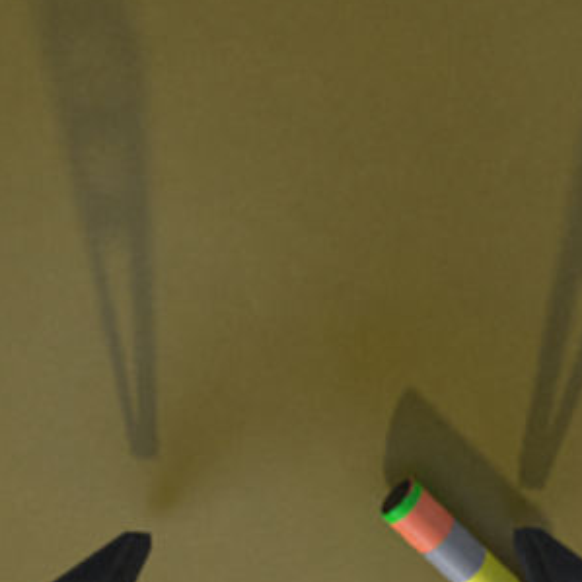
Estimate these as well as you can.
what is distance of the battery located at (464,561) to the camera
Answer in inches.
About 6.4 inches from the camera.
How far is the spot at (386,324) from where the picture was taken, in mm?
Somewhere near 166 millimetres.
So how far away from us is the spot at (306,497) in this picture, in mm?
176 millimetres from the camera.
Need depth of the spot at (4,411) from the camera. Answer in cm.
Depth: 18.0 centimetres.
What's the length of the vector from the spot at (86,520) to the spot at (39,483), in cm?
That's roughly 1.4 centimetres.
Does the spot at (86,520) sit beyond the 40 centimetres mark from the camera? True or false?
false
